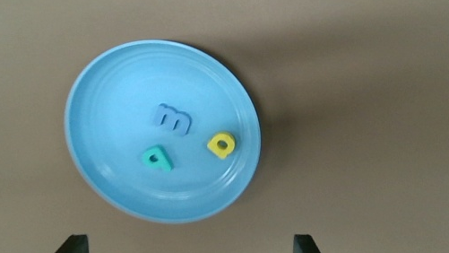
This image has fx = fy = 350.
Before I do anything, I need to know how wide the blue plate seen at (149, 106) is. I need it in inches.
7.7
